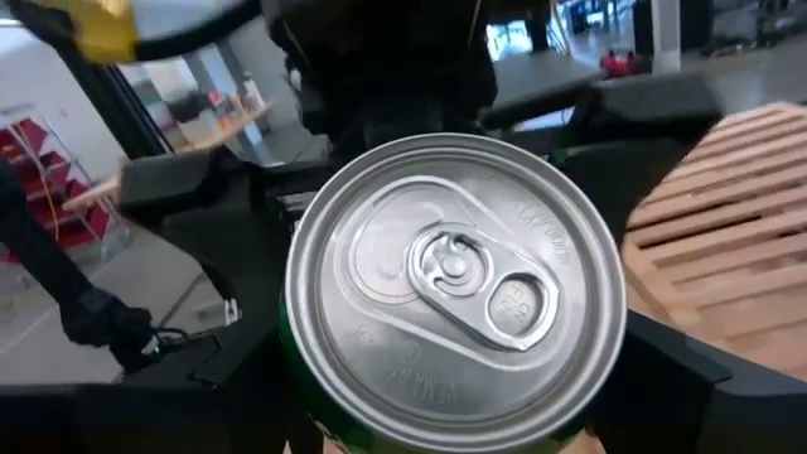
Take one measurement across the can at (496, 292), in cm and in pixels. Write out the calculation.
Actual size ≈ 5.3 cm
Edge pixels: (285, 294), (624, 292)
Size in the image = √((624 − 285)² + (294 − 292)²) = 339 px
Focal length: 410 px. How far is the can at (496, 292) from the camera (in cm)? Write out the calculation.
Depth = focal length × actual size ÷ size in the image = 410 × 5.3 ÷ 339 = 6.4 cm
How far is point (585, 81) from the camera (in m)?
0.85
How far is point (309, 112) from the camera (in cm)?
13.1
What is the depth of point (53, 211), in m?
3.98
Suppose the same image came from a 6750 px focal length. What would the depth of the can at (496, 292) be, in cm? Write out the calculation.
Depth = focal length × actual size ÷ size in the image = 6750 × 5.3 ÷ 339 = 105.5 cm
